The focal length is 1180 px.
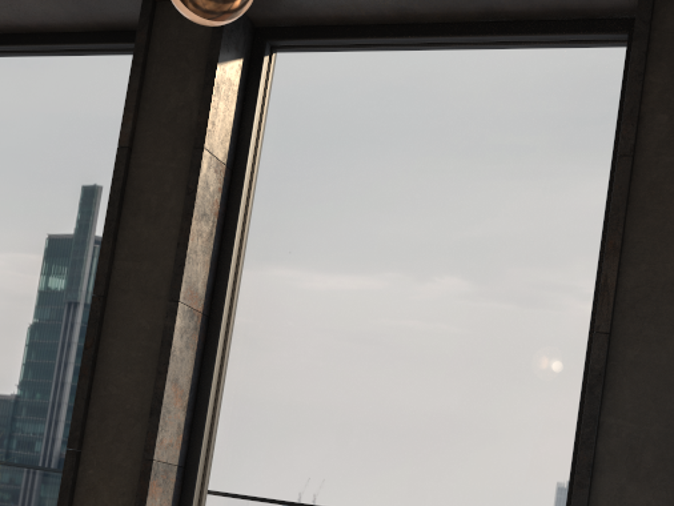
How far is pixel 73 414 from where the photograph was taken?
4.43 m

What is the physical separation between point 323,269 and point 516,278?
752 mm

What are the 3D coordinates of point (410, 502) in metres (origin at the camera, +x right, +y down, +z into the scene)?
(0.27, 0.90, 4.20)

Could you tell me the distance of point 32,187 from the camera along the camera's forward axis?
5.15 m

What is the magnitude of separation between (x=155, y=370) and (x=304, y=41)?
4.76ft

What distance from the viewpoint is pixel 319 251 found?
4601 millimetres

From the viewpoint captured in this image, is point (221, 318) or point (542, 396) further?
point (221, 318)

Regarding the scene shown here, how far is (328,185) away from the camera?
15.3ft

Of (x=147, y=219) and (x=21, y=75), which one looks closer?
(x=147, y=219)

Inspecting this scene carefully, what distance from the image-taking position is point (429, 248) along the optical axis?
175 inches

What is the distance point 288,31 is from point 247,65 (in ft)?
0.69

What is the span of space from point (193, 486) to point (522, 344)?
1364mm

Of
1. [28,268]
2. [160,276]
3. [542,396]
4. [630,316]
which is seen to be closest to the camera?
[630,316]

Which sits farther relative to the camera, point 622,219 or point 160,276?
point 160,276

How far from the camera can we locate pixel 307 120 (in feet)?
15.7

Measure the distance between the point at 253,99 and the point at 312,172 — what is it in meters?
0.40

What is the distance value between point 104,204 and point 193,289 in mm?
731

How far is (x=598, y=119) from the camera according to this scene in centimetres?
437

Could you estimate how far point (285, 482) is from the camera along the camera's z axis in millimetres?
4384

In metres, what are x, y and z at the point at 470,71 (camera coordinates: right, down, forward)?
(0.50, -0.67, 4.60)

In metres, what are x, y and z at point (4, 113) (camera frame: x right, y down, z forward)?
(-1.47, -0.61, 5.30)

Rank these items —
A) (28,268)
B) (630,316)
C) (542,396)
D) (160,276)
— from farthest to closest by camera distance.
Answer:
1. (28,268)
2. (160,276)
3. (542,396)
4. (630,316)

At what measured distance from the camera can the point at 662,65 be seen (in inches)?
160
